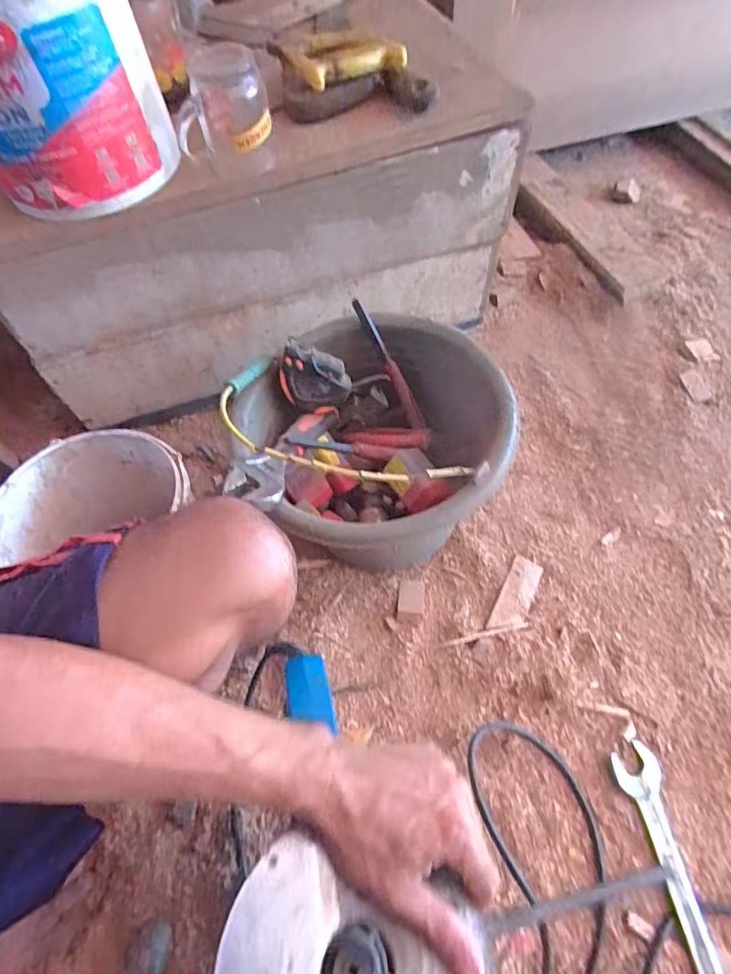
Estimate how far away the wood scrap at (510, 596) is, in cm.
59.6
